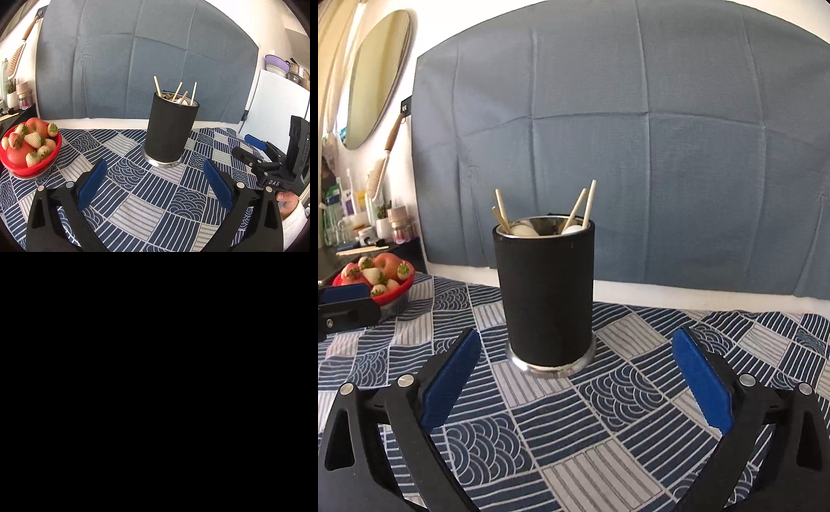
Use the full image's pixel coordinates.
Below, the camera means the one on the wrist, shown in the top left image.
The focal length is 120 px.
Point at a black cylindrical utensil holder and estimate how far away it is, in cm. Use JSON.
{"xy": [170, 134], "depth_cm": 24.6}
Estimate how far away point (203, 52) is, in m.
0.390
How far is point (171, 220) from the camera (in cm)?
16.8
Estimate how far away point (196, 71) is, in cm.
42.6
